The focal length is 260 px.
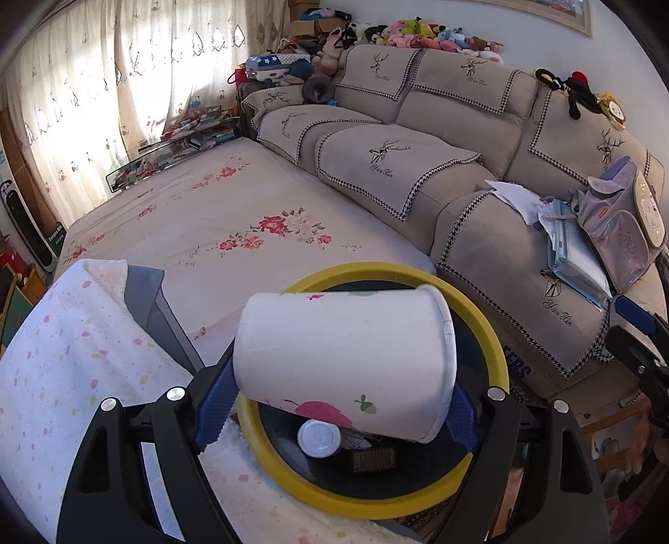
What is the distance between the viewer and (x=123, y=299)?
23.1 centimetres

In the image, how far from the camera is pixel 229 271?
2.958ft

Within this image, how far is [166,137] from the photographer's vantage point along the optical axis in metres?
1.67

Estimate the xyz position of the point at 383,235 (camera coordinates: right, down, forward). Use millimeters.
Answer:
(208, -161, 1014)

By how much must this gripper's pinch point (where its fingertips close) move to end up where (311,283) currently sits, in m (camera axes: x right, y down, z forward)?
(-0.020, -0.027, 0.120)

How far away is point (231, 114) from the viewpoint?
1.89 meters

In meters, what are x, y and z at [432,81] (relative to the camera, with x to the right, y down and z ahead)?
(0.559, -1.081, 1.054)

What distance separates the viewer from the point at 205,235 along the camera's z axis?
1053 millimetres

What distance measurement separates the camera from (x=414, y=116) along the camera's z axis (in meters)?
1.21

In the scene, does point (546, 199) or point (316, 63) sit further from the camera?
point (316, 63)

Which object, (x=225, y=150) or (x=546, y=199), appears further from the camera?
(x=225, y=150)

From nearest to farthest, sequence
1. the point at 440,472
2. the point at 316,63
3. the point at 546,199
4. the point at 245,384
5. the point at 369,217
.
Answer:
the point at 245,384 < the point at 440,472 < the point at 546,199 < the point at 369,217 < the point at 316,63

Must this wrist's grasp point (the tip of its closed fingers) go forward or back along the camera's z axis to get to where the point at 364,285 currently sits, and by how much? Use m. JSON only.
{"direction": "forward", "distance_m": 0.136}

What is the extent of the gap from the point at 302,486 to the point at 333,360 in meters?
0.13

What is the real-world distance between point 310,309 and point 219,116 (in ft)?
8.00

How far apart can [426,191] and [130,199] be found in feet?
6.23

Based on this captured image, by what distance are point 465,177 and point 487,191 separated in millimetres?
127

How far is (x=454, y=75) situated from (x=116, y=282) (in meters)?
1.56

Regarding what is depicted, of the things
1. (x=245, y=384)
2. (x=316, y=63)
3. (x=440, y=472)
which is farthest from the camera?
(x=316, y=63)

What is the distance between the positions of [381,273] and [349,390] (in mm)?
185

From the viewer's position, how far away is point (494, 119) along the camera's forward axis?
0.88 meters

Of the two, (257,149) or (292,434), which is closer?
(292,434)

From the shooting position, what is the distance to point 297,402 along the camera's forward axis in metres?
0.09

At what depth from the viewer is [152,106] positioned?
5.032 ft

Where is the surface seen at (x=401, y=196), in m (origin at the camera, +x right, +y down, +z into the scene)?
(0.245, -0.278, 0.861)

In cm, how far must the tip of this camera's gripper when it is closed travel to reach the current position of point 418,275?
15.5

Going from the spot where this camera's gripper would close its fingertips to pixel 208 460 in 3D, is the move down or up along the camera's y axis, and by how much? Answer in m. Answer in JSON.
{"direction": "down", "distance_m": 0.101}
